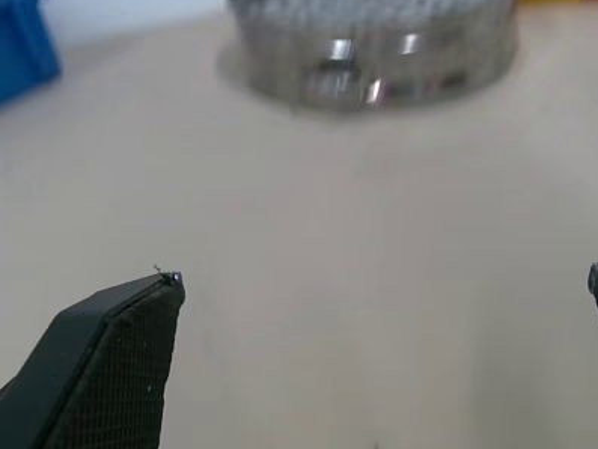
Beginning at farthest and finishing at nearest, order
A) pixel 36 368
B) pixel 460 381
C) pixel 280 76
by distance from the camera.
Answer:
pixel 280 76, pixel 460 381, pixel 36 368

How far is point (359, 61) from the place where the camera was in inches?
14.69

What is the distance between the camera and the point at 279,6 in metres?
0.473

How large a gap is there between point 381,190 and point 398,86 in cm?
9.5

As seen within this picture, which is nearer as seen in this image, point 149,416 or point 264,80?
point 149,416

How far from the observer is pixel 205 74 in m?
0.499

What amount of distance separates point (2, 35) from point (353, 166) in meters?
0.309

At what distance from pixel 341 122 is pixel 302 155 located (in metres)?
0.047

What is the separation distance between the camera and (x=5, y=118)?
1.555 feet

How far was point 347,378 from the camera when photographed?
0.214 meters

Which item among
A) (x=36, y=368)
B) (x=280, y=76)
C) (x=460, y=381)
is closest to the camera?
(x=36, y=368)

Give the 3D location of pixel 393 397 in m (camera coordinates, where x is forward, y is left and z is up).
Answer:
(0.205, -0.033, -0.061)

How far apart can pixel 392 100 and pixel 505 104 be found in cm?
7.5

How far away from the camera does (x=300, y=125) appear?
396 millimetres

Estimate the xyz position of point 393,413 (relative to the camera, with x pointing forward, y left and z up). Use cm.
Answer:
(19.9, -3.3, -6.5)

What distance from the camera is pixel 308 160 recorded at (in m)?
0.357

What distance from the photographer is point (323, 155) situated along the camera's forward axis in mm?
358

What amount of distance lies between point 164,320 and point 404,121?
0.312 meters

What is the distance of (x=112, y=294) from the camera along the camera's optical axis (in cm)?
8.8

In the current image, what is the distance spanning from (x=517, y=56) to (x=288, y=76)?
0.184 metres

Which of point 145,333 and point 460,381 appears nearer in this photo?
point 145,333

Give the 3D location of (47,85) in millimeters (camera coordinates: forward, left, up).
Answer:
(523, 212, 118)

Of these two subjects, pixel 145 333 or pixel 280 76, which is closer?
pixel 145 333
